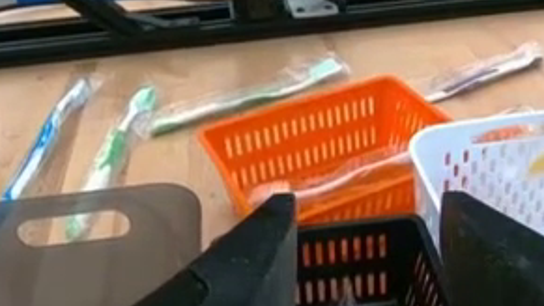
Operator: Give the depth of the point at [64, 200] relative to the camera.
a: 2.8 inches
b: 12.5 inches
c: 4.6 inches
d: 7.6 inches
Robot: b
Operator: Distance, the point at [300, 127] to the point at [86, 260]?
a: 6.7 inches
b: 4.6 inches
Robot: a
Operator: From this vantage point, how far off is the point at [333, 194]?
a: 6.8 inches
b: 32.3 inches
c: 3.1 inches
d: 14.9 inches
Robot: d
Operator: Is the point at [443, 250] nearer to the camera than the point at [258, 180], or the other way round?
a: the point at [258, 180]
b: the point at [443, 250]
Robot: b
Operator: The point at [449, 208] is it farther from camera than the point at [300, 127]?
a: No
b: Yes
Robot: a
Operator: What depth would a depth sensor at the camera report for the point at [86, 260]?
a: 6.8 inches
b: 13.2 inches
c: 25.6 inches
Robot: b
